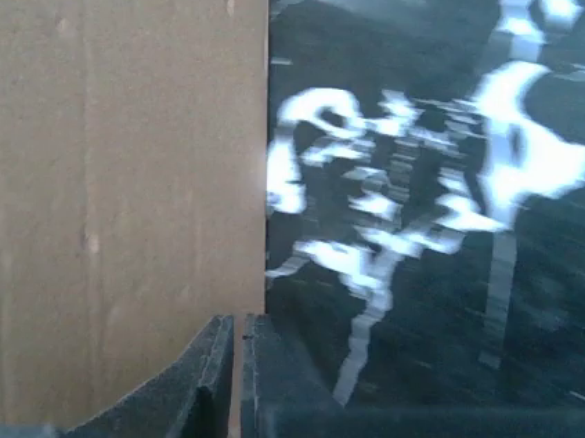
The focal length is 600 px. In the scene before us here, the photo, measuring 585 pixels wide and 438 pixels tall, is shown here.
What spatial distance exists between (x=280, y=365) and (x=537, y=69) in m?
0.080

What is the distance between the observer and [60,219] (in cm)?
11.1

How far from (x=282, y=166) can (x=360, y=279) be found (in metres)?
0.037

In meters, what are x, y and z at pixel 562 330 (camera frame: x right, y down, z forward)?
(0.057, 0.024, 0.127)

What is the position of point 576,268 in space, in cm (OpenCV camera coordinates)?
(5.8, 1.0, 12.5)

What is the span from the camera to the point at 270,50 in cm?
16.4

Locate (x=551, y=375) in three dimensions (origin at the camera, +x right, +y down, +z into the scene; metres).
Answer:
(0.055, 0.034, 0.129)

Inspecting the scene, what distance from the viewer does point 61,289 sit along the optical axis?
112mm

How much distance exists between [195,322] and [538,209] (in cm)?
8.2

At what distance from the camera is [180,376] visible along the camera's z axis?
99mm

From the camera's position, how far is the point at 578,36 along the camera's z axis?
12.2 centimetres

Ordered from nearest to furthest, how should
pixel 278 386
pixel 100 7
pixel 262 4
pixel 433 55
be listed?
pixel 278 386
pixel 100 7
pixel 433 55
pixel 262 4

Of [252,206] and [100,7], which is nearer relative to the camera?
[100,7]

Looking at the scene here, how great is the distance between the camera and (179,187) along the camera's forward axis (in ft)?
0.455

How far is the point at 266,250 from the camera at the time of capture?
0.557 ft

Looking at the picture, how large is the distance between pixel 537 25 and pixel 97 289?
105mm

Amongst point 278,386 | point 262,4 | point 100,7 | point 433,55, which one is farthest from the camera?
point 262,4

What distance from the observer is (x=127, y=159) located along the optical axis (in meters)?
0.125

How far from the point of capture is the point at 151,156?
0.130m

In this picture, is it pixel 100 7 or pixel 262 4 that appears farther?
pixel 262 4

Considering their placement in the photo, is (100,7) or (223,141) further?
(223,141)

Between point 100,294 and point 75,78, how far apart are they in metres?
0.043

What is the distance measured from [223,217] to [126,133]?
0.124ft
